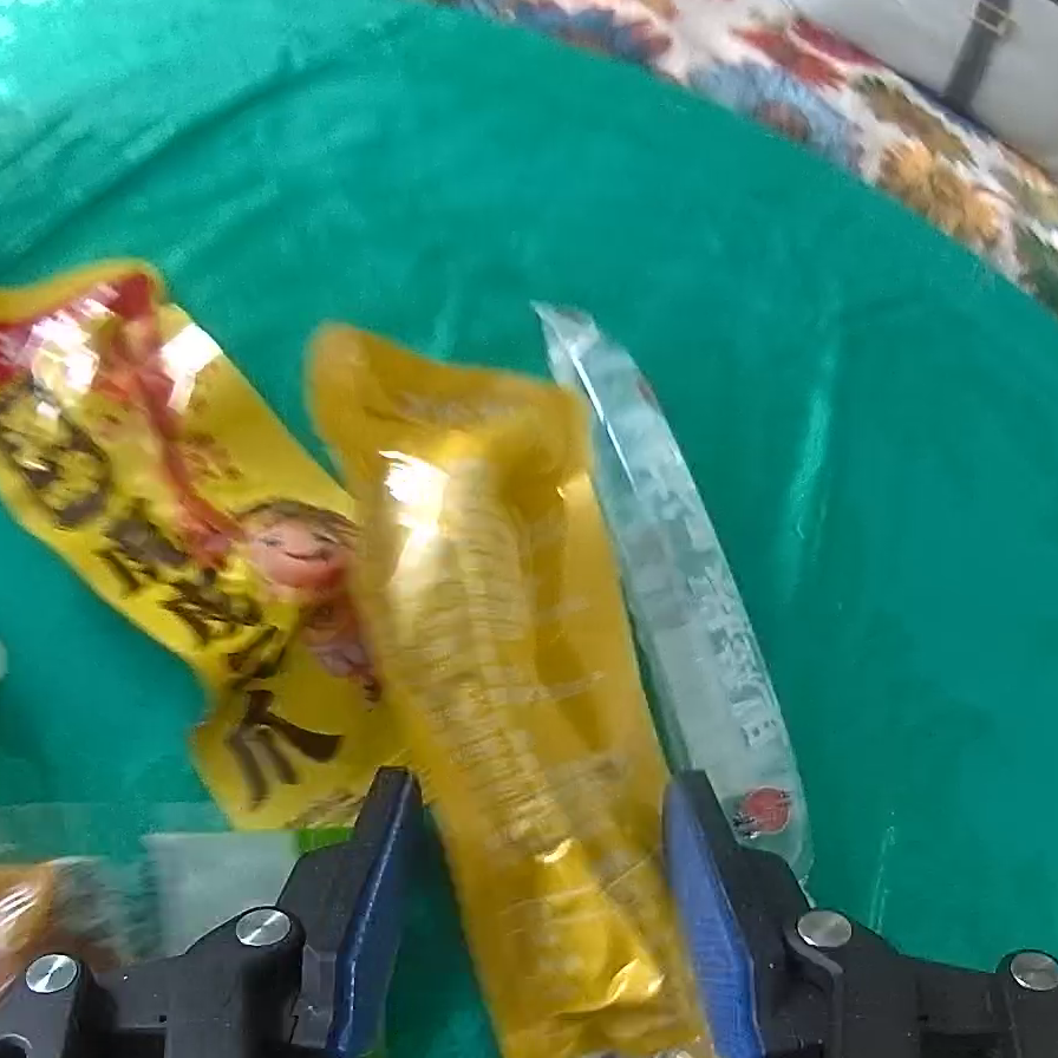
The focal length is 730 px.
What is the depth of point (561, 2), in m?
0.489
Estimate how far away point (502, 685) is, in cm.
11.1
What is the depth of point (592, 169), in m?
0.227
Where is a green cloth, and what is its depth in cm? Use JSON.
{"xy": [1039, 659], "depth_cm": 18.1}
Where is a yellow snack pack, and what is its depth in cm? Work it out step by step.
Pixel: (495, 622)
Edge pixels: (428, 801), (654, 733)
Apparent span = sqrt((654 - 428)**2 + (801 - 733)**2) = 236 px
True span ~ 3.8 cm
Distance = focal length * true span / apparent span = 730 * 3.8 / 236 = 11.8 cm
